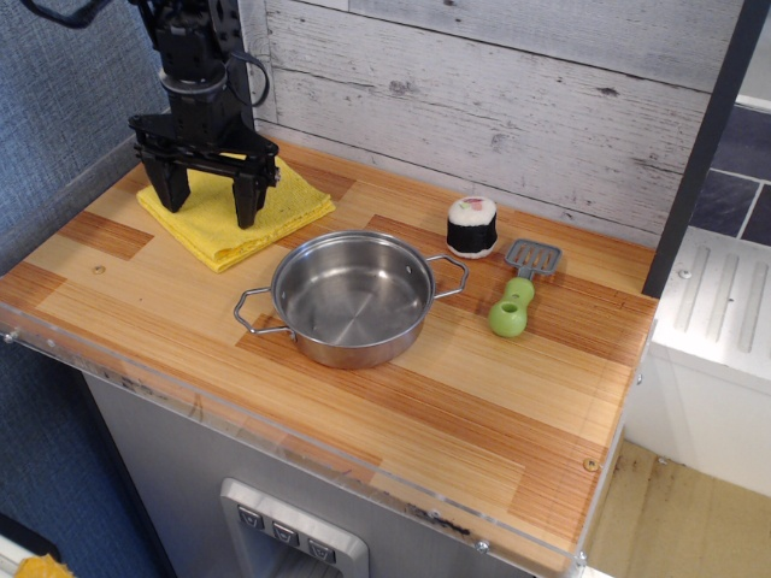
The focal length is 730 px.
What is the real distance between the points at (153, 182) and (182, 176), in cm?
2.7
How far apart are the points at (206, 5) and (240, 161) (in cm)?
10.1
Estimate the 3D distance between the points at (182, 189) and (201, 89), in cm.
11.3
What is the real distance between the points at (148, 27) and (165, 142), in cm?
9.5
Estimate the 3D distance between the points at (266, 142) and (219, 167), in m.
0.039
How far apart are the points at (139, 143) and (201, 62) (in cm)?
9.9
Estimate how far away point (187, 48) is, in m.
0.423
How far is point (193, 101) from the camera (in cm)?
44.9
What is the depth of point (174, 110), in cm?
45.8
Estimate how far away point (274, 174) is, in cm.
48.7
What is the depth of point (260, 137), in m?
0.483
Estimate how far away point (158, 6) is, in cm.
42.9
